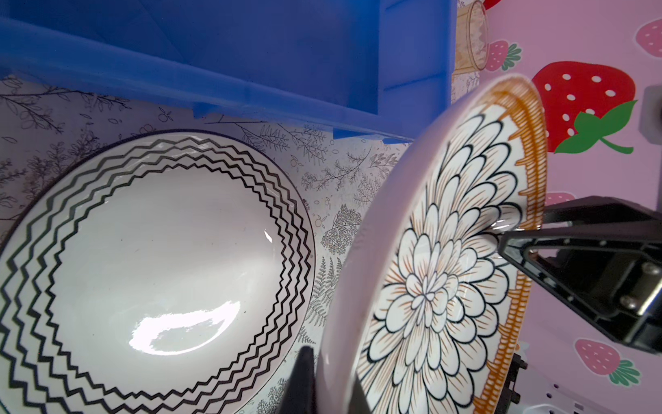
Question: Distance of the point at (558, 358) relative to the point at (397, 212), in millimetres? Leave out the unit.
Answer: 803

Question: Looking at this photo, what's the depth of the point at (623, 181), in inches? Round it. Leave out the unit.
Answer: 21

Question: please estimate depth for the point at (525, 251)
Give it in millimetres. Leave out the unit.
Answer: 172

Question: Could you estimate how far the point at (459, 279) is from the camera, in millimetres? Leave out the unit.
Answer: 196

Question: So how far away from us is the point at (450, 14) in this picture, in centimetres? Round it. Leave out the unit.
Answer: 30

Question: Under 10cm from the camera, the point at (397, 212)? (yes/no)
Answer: Yes

